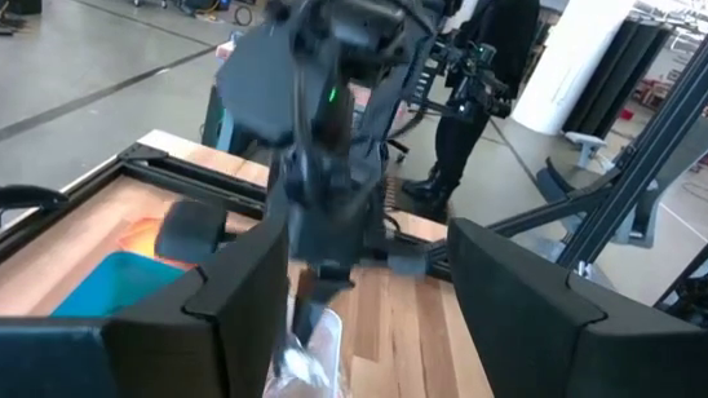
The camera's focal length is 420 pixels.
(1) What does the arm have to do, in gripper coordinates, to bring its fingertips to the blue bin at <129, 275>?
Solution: You'd move 22.5 cm left, 20.2 cm down and 27.8 cm forward.
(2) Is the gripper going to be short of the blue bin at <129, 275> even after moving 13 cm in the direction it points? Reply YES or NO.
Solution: YES
